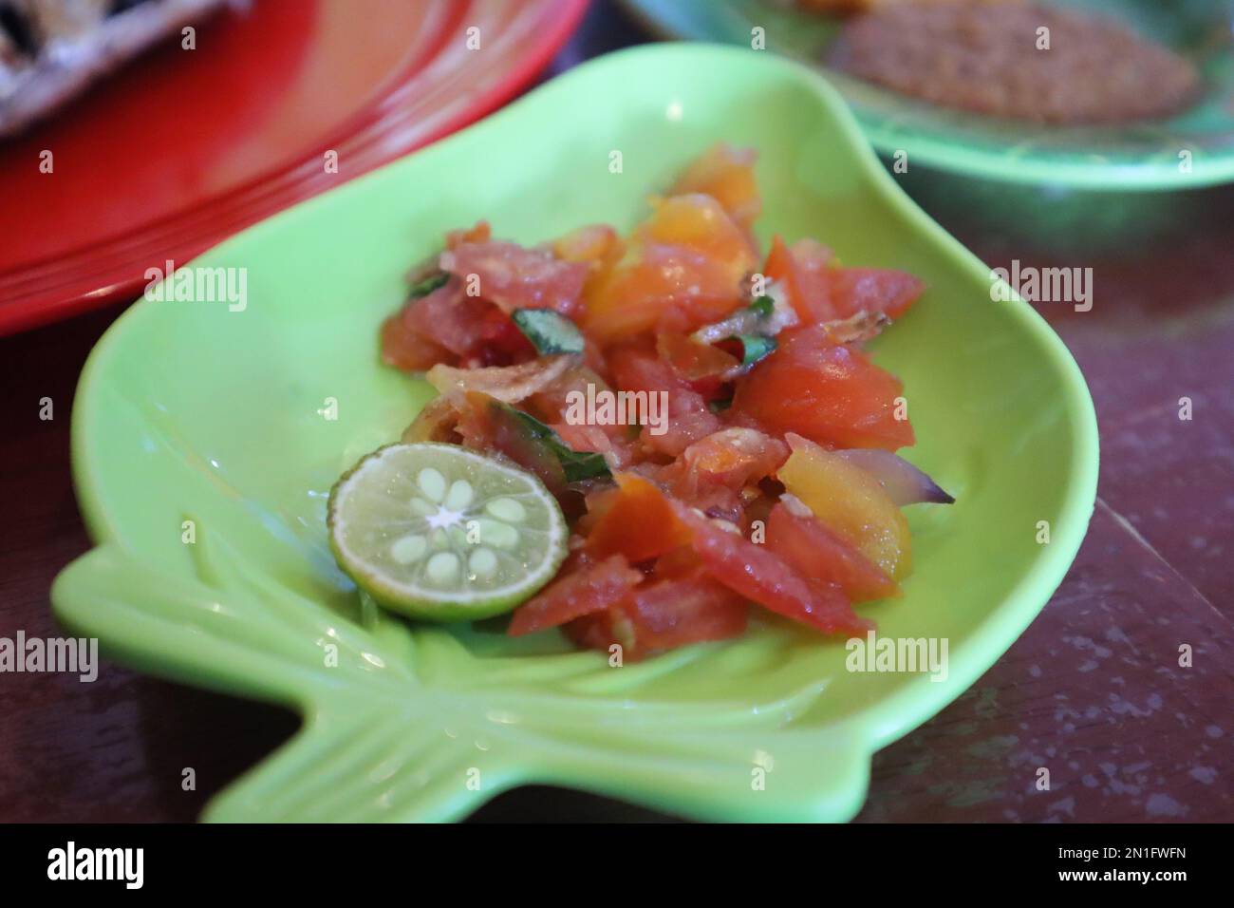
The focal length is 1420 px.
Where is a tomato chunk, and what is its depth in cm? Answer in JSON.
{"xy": [770, 579], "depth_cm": 19.3}
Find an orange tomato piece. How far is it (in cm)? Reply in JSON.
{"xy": [825, 394], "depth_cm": 22.0}
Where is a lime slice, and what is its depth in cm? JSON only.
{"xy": [445, 531], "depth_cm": 19.7}
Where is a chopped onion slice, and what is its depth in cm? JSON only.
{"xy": [501, 378], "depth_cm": 22.8}
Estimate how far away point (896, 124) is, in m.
0.296
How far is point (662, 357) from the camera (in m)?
0.230
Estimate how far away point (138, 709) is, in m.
0.199
